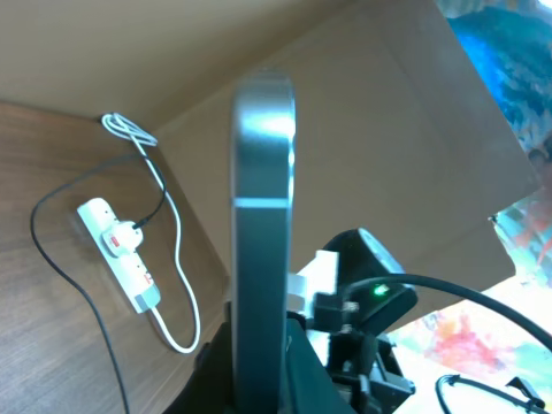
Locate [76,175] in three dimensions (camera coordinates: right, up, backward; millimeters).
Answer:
(-347, 55, -632)

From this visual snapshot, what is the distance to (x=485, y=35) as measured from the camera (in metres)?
2.183

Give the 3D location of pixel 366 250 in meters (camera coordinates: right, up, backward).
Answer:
(0.062, -0.030, -0.259)

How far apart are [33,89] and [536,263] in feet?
8.456

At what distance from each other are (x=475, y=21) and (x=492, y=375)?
2.112 meters

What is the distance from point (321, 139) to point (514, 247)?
74.08 inches

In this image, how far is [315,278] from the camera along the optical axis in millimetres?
184

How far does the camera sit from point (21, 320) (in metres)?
0.410

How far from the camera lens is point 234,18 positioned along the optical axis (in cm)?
70.9

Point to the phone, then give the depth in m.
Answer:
(261,231), 0.054 m

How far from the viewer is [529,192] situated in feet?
2.893

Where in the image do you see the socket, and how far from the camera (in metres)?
(122, 263), 0.594 metres

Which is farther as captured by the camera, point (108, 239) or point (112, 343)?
point (108, 239)

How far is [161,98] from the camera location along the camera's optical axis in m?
0.858

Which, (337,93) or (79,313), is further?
(337,93)

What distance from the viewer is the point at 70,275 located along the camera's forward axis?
0.512 m

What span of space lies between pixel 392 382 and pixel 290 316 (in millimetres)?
161

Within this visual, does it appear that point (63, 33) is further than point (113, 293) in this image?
No

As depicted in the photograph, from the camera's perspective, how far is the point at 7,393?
36.0cm
